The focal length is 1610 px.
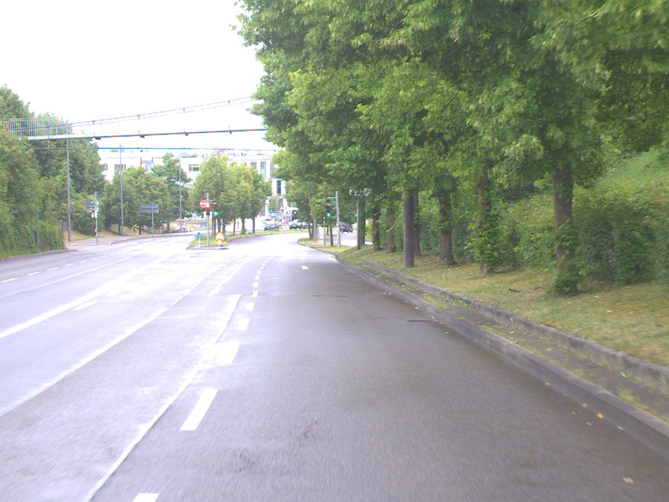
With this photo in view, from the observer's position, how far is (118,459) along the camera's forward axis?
1089cm

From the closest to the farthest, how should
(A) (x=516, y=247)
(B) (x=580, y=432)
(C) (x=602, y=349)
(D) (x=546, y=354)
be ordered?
(B) (x=580, y=432)
(C) (x=602, y=349)
(D) (x=546, y=354)
(A) (x=516, y=247)

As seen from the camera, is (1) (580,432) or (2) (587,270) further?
(2) (587,270)

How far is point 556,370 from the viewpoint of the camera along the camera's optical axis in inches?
628

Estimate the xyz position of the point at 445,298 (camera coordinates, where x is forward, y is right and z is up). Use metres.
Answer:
(29.99, 2.07, -0.88)

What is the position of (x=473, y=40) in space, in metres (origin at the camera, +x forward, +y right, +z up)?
(21.39, 1.84, 2.78)

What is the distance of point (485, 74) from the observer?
2523 centimetres

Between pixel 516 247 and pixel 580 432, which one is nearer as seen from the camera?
pixel 580 432

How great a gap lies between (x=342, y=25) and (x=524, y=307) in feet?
15.7

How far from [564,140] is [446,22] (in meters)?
2.28

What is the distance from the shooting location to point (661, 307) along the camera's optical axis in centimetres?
1940

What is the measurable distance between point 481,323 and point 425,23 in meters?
4.91

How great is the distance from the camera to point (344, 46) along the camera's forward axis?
23798 mm

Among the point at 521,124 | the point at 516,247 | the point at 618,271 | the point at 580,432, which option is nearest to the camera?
the point at 580,432

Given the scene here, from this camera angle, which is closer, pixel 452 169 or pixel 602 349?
pixel 602 349

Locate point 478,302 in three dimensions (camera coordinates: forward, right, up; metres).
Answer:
(27.28, 2.44, -0.87)

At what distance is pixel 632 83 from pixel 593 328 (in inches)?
229

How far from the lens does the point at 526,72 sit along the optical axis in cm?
2409

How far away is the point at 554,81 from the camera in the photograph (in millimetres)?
21706

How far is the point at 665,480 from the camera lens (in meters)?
9.79

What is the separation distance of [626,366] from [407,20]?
8539mm

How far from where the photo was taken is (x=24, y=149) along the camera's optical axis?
257ft

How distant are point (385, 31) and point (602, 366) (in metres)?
8.83
